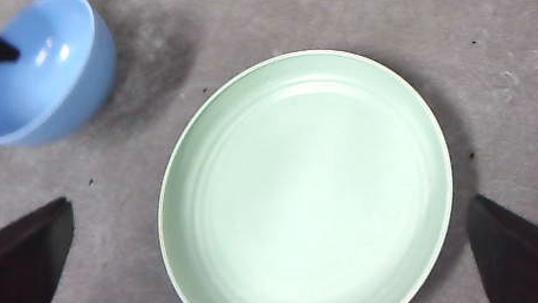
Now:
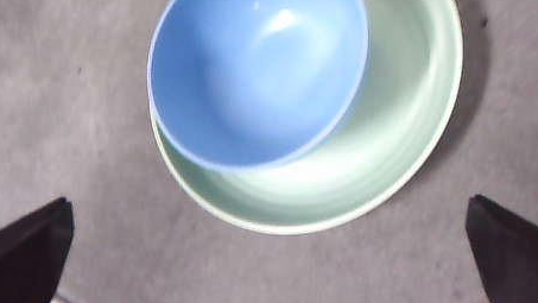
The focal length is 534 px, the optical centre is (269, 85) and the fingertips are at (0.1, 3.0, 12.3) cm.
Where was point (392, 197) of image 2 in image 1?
out of view
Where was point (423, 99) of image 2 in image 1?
[416, 232]
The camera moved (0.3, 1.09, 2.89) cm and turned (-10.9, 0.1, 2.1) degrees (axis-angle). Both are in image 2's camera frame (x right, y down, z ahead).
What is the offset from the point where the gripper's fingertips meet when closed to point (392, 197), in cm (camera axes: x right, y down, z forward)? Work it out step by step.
Same point in image 1: out of view, so can't triangulate
Estimated depth ≈ 29.8 cm
Right of the camera = (x - centre x) · depth / focal length = (392 - 269) · 29.8 / 534 = 6.9 cm
Down from the camera = (y - centre y) · depth / focal length = (197 - 85) · 29.8 / 534 = 6.3 cm
Offset = (right, down, depth) - fingertips = (6.9, 6.3, 29.8) - (0.1, 3.0, 12.3) = (6.8, 3.3, 17.5) cm
Would closing now pinch that exact spot? no
